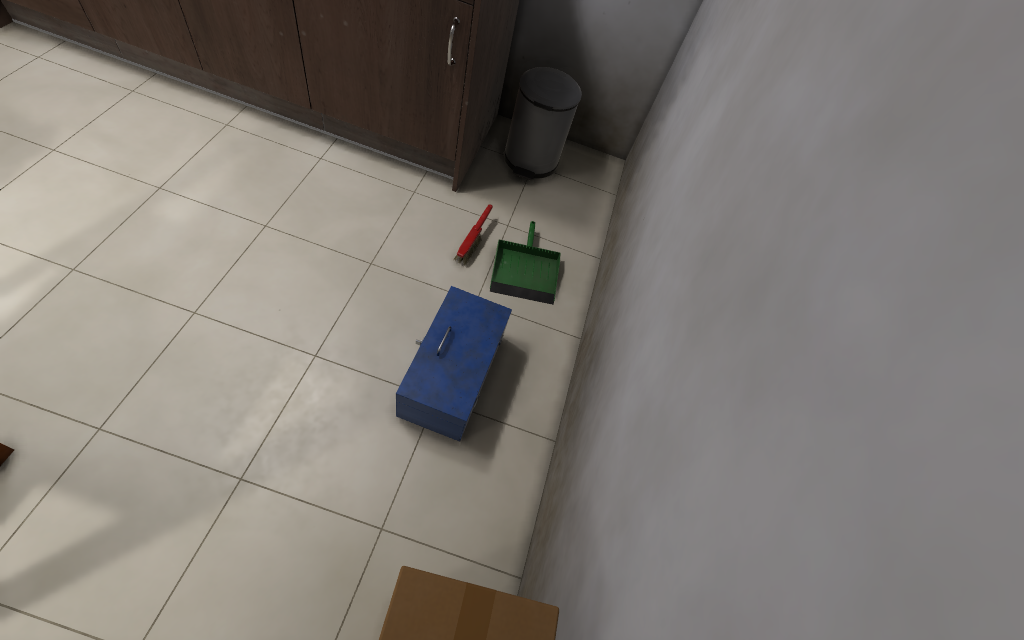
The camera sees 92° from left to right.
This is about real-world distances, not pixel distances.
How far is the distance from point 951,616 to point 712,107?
1.074 meters

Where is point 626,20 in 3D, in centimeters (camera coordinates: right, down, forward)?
(43.6, -114.0, 187.3)

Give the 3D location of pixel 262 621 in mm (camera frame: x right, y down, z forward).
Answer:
(-592, 715, 1167)

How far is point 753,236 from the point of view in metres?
0.652

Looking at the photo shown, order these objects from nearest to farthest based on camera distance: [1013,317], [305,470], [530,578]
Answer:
[1013,317], [530,578], [305,470]

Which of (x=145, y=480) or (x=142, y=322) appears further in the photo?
(x=142, y=322)

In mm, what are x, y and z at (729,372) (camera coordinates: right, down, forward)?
(259, 62, 585)

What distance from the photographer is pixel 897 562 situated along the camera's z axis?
0.294 metres

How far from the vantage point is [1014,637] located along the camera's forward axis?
0.226 meters

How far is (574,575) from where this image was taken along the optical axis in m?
0.891

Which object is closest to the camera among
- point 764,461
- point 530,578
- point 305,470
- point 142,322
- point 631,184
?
point 764,461

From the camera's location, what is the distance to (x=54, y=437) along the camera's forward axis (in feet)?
4.213

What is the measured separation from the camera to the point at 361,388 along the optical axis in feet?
4.963

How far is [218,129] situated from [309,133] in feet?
1.109

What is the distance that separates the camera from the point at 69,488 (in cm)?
123.2

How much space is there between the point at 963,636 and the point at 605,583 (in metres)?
0.547

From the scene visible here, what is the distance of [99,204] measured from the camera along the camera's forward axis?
5.491 feet

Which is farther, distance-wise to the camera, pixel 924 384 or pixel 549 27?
pixel 549 27

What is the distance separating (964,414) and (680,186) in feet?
3.043

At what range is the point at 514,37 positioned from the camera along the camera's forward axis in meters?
2.041

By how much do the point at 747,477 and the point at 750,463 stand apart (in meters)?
0.014

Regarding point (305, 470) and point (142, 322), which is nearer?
point (305, 470)

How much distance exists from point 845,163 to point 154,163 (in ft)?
7.050
